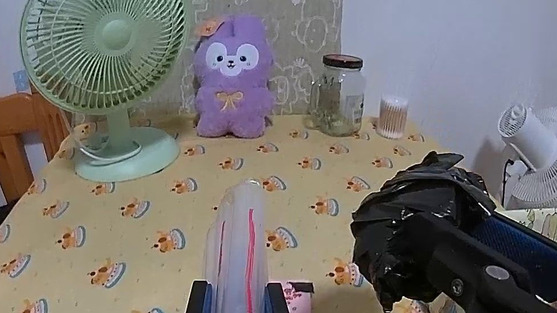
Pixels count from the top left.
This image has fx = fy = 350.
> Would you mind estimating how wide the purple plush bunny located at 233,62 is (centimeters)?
I'd say 12.4 cm.
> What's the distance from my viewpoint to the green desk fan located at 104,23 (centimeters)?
Somewhere near 33.7 cm.
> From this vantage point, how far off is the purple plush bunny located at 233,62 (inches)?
The camera is 22.0 in from the purple plush bunny located at 233,62.
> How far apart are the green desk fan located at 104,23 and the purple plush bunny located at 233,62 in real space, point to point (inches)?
Roughly 10.5 in in a straight line.
